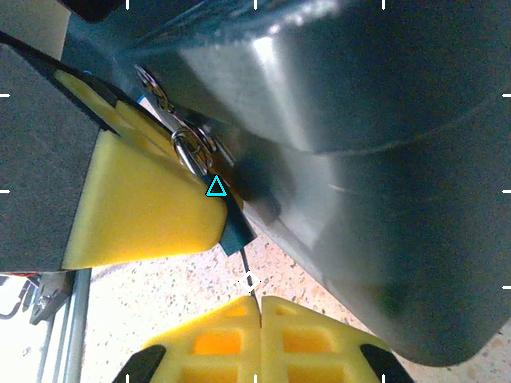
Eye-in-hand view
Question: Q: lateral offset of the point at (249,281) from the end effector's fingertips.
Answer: left by 0.005 metres

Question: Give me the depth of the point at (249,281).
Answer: around 0.165 metres

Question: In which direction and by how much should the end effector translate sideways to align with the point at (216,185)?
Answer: left by 0.014 metres

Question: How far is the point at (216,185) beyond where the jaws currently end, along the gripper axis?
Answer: around 0.020 metres

